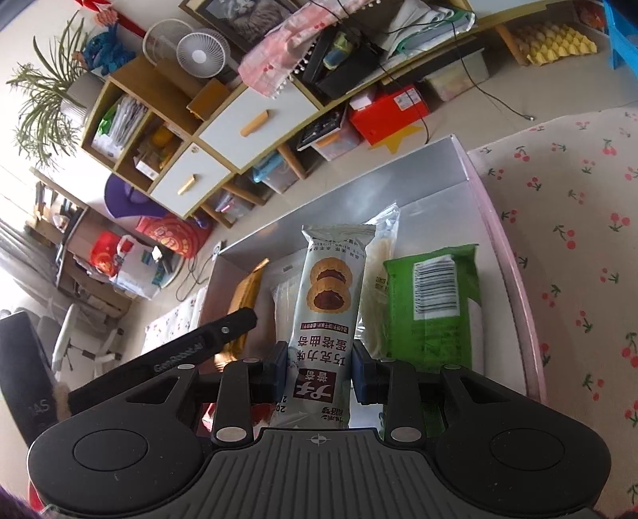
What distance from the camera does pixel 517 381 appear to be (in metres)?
0.119

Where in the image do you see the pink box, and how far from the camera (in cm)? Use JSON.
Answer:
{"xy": [514, 279], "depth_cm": 10.9}

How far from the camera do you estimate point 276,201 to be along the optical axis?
1097 millimetres

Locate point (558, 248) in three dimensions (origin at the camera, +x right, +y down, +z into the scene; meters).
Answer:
(0.139, -0.016, 0.132)

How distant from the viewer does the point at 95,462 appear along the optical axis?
0.126 ft

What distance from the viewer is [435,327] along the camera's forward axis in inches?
4.77

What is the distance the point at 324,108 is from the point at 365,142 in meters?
0.190

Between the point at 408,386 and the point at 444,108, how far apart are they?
0.896 meters

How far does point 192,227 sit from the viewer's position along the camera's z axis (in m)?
1.346

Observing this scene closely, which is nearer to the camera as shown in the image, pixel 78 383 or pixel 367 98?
pixel 367 98

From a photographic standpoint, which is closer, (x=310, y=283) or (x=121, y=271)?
(x=310, y=283)

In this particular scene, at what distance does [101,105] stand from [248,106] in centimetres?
56.2

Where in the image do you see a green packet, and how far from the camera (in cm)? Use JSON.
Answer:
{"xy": [433, 304], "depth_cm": 12.6}

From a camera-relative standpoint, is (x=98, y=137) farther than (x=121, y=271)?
No

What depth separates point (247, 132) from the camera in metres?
0.828

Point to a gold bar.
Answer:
[245, 291]

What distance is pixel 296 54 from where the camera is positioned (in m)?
0.623

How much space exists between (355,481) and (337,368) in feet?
0.227

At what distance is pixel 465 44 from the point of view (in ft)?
1.791

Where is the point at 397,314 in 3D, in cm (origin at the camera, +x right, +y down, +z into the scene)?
(3.6, 1.8, 13.6)
